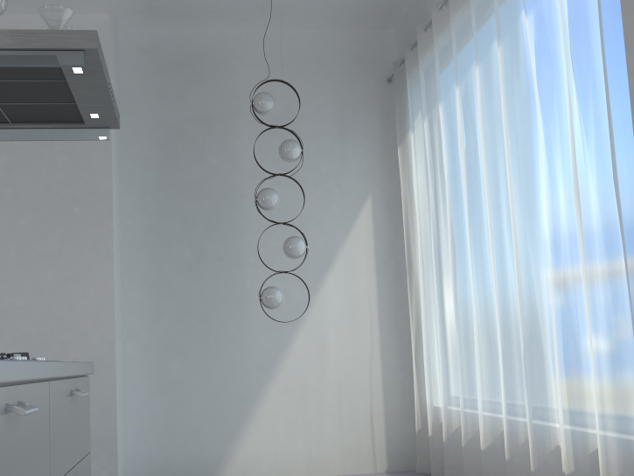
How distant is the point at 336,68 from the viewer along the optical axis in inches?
247

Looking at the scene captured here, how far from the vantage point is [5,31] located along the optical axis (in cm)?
277

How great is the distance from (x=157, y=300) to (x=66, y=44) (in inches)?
126

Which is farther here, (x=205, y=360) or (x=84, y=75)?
(x=205, y=360)

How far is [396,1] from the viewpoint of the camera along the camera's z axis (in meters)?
5.91

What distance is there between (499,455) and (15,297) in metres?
3.05

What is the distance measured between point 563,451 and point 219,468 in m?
2.93

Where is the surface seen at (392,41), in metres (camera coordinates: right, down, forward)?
(0.61, -1.59, 6.40)

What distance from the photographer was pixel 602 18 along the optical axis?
10.2 ft

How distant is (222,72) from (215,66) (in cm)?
7

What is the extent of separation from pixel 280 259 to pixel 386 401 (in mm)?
1354

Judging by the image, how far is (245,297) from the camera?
5.87m

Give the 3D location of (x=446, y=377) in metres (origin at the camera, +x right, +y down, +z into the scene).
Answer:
(0.84, 0.90, 5.02)

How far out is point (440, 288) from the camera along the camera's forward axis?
5110 mm

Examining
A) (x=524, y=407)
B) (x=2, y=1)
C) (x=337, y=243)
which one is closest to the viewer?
(x=2, y=1)

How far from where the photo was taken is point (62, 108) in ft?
11.4

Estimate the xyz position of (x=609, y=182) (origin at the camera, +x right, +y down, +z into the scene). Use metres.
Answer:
(1.18, -0.22, 3.20)

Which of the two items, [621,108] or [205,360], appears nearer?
[621,108]

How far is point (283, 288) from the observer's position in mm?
5927

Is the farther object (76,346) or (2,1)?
(76,346)

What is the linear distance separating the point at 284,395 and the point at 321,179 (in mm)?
1690

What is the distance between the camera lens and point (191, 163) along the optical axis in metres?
5.96

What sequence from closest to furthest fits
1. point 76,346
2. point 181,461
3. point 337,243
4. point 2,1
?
point 2,1 < point 76,346 < point 181,461 < point 337,243
